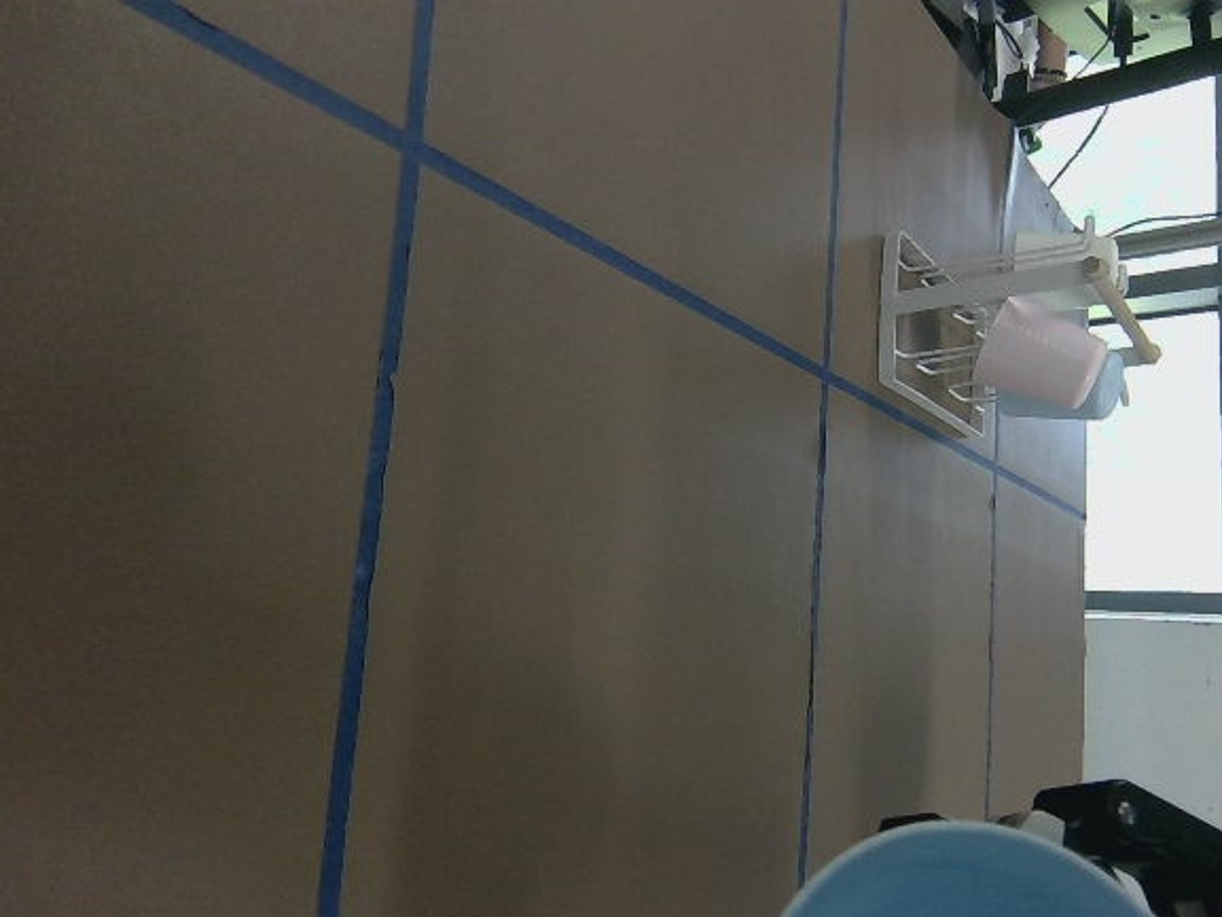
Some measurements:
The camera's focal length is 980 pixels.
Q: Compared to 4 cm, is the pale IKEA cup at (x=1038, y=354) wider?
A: yes
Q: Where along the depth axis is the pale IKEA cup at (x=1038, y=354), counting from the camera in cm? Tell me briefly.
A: 76.3 cm, roughly.
